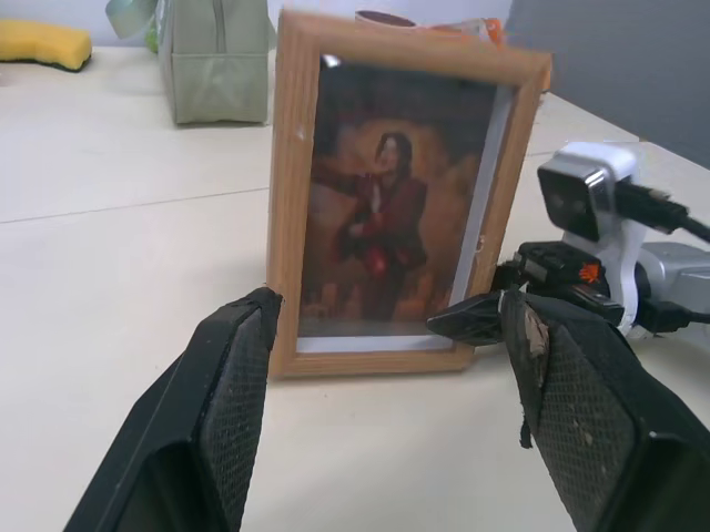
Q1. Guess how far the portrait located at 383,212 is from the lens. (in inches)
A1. 9.1

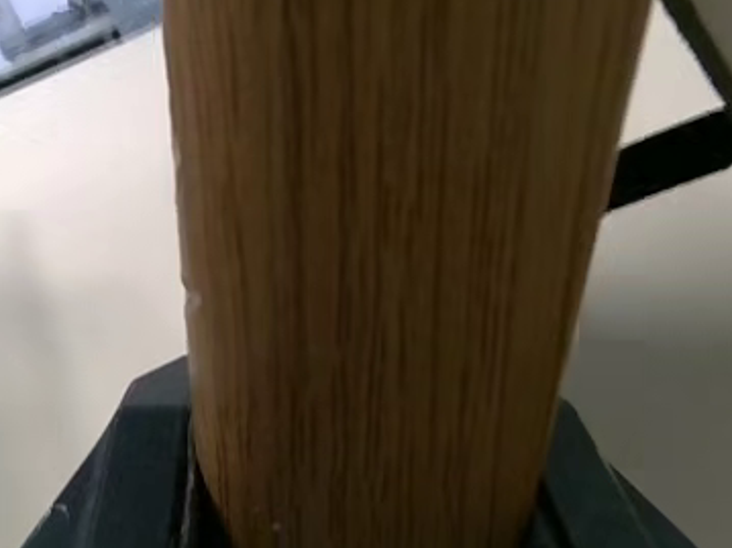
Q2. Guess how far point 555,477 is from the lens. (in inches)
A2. 2.8

